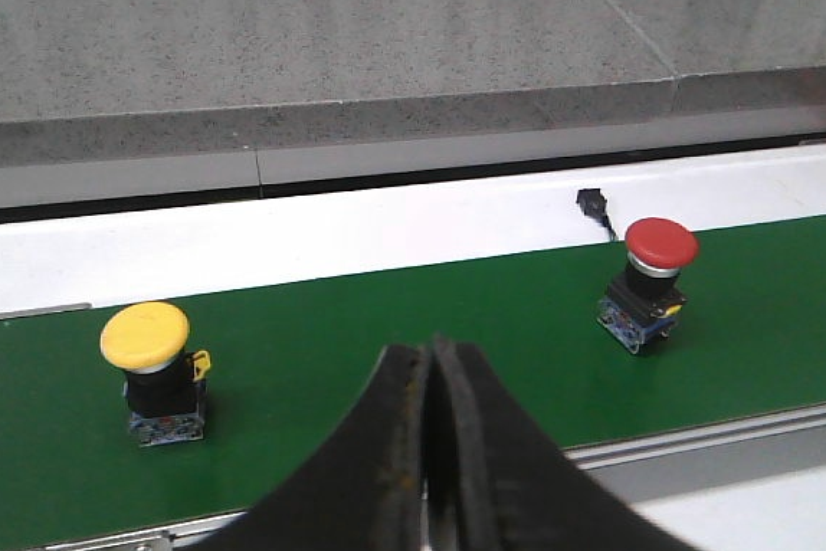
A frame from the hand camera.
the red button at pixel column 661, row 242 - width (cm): 3.8
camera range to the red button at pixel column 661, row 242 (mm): 384
